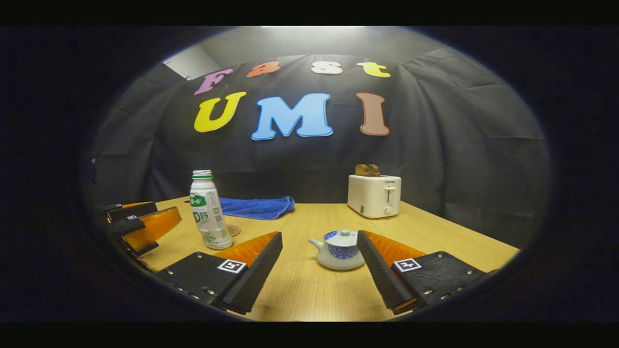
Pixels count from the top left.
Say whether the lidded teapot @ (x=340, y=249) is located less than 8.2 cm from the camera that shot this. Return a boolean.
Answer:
false
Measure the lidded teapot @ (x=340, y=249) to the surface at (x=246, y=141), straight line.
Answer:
65.1 cm
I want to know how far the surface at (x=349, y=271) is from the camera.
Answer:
19.2 cm
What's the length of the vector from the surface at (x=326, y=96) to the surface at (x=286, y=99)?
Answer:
19.6 cm
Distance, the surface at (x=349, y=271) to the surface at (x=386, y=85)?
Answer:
97.1 cm
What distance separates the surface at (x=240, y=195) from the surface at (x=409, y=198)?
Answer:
81.4 cm
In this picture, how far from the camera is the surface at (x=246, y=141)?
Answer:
65.2 cm
